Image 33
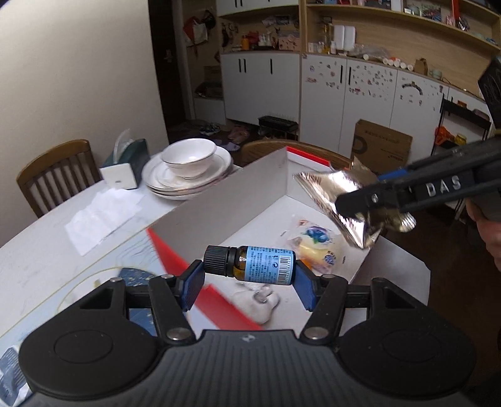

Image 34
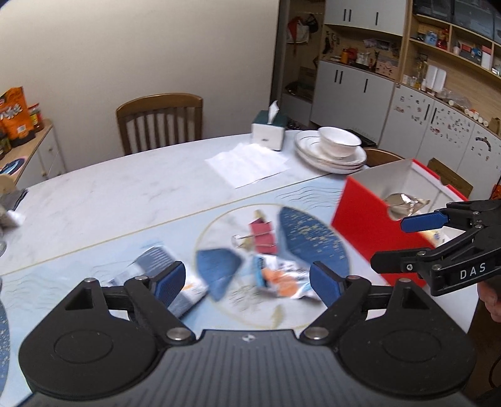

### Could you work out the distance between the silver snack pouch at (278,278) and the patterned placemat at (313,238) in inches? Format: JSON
{"value_in": 4.6}

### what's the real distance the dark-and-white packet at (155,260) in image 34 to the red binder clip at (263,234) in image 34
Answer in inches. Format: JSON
{"value_in": 6.1}

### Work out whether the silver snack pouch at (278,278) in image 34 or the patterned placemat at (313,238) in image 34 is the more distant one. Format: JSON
{"value": "patterned placemat"}

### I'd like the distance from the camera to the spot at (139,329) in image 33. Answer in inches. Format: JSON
{"value_in": 2.2}

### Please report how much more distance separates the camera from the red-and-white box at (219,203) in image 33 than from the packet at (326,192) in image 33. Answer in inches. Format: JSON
{"value_in": 6.1}

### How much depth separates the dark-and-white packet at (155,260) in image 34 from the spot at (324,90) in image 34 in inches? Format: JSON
{"value_in": 80.2}

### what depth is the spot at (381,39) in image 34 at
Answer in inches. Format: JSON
{"value_in": 66.9}

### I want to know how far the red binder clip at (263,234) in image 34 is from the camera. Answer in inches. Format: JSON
{"value_in": 13.3}

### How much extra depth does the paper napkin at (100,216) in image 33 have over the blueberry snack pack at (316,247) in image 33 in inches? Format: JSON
{"value_in": 5.1}

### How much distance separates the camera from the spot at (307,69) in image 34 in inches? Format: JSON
{"value_in": 95.9}

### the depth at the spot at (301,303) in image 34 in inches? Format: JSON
{"value_in": 11.4}

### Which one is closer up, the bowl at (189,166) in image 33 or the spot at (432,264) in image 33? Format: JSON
{"value": "bowl at (189,166) in image 33"}

